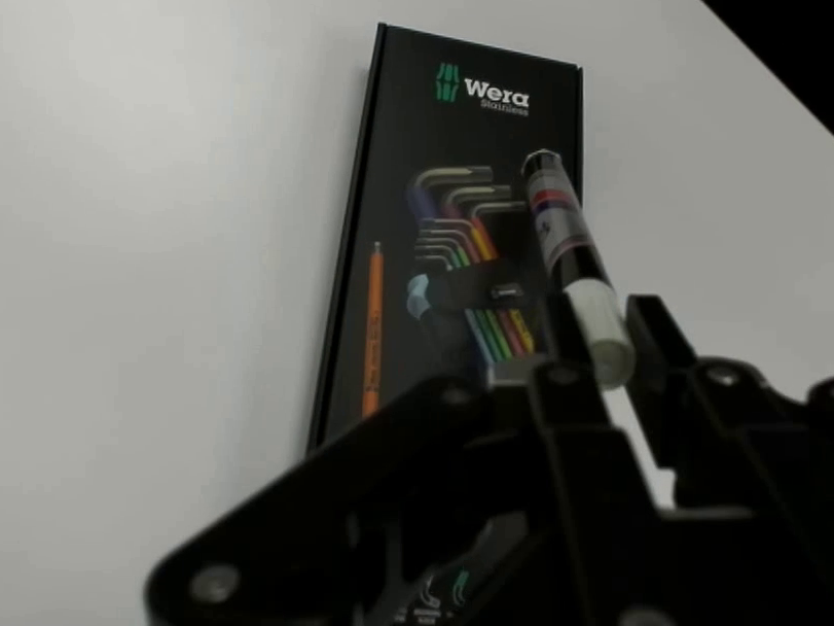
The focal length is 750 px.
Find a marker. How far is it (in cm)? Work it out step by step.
Position in the image: (575, 269)
Endpoints: (551, 279), (600, 259)
Apparent size = √((600 − 551)² + (279 − 259)²) = 53 px
Real size ≈ 1.4 cm
Distance from the camera = focal length × real size ÷ apparent size = 750 × 1.4 ÷ 53 = 19.8 cm
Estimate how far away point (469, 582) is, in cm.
24.9
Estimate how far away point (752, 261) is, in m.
0.370
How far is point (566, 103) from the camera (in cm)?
34.1
